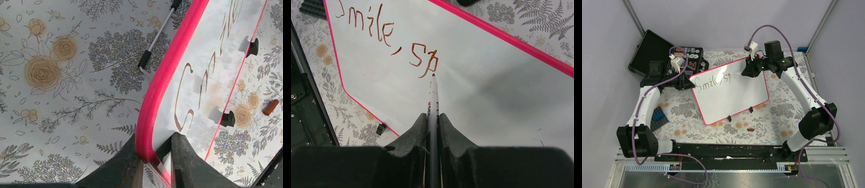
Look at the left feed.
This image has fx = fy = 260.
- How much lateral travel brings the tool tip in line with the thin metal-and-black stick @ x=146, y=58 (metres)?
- 0.022 m left
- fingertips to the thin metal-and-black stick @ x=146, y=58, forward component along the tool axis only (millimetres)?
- 212 mm
